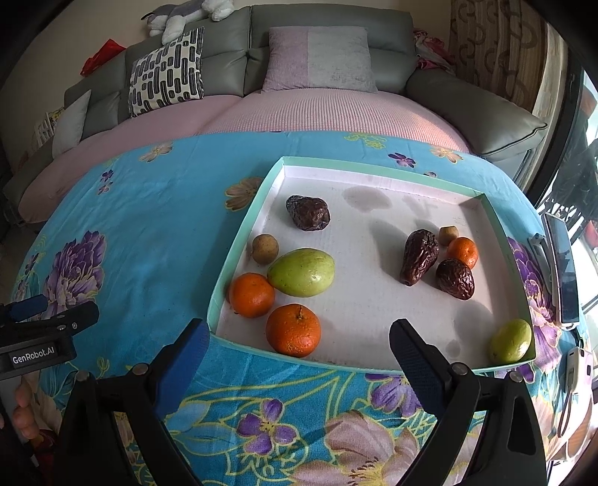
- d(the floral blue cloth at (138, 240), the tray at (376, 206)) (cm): 29.9
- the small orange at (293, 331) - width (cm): 3.7
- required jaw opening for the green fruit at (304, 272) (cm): 5.1
